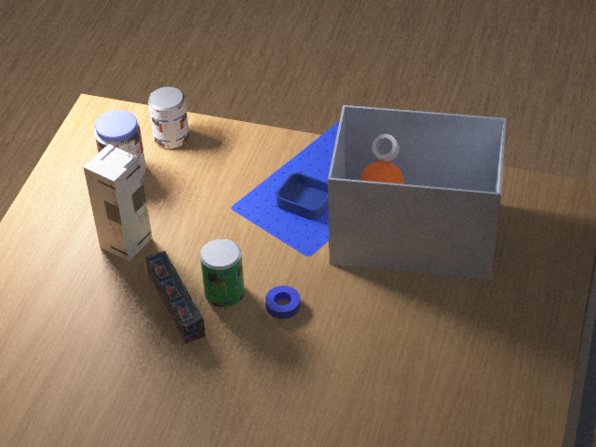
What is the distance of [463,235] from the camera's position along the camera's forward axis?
2.215m

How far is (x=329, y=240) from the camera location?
7.480 ft

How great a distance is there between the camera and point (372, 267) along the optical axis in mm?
2314

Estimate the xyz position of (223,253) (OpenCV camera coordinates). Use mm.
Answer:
(-133, 54, 2202)

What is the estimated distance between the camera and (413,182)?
241.1 centimetres

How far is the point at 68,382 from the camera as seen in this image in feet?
7.058

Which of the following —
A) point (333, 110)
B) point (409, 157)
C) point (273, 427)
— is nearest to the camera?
point (273, 427)

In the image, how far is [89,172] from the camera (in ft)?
7.286

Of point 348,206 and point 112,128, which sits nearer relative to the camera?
point 348,206

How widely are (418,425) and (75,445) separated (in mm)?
570

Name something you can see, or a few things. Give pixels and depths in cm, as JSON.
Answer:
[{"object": "box", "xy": [118, 202], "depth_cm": 223.3}]

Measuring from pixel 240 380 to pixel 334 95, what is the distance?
5.663 ft

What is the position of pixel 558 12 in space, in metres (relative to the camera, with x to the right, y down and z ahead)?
(0.834, -0.676, 3.982)

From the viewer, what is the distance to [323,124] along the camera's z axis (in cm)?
363.8

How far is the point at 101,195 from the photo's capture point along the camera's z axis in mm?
2246

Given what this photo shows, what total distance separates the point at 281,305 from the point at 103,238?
0.374 m

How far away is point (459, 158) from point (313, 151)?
337 millimetres

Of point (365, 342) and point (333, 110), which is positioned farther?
point (333, 110)
